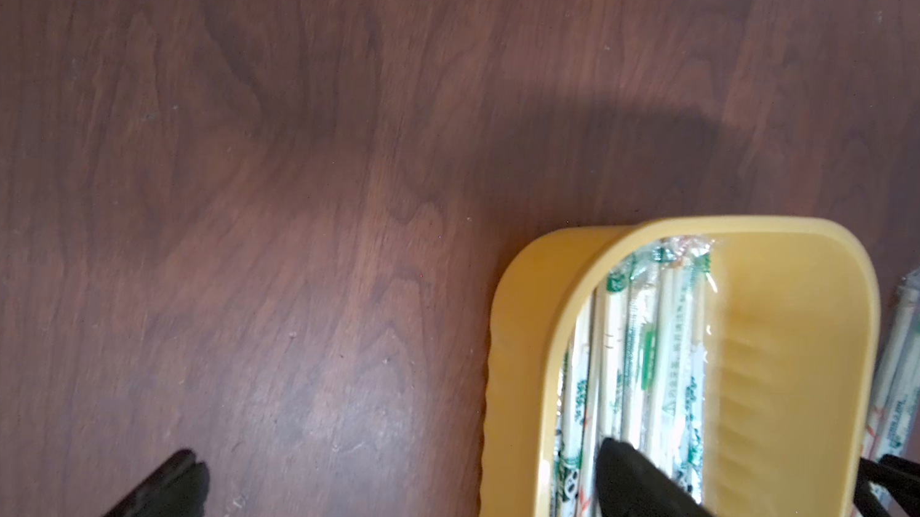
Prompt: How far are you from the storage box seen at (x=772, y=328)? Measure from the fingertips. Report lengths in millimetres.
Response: Roughly 215 millimetres.

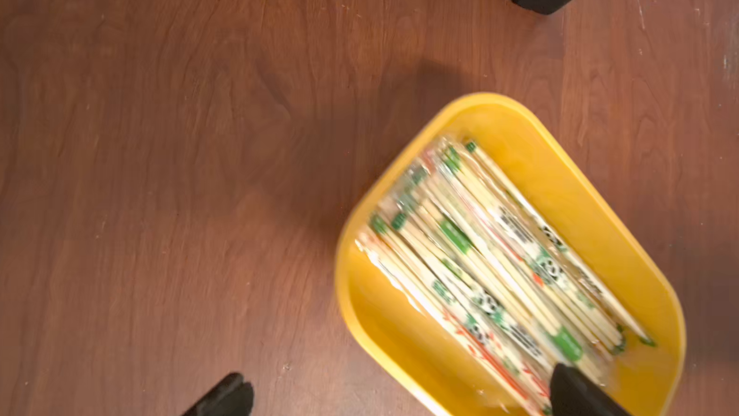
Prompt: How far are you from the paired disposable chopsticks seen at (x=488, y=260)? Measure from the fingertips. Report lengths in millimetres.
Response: Roughly 155 millimetres.

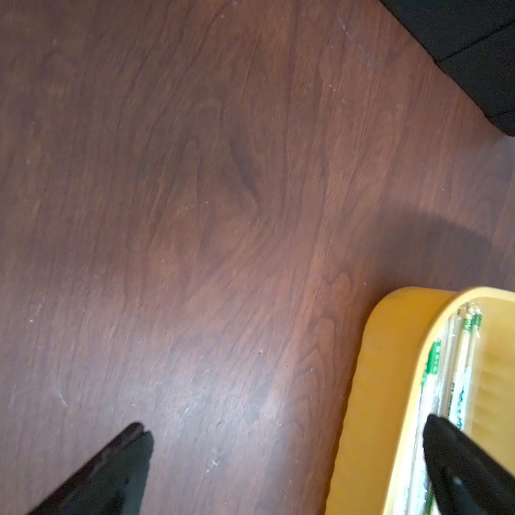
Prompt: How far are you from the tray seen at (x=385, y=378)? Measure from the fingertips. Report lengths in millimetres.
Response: Roughly 114 millimetres.

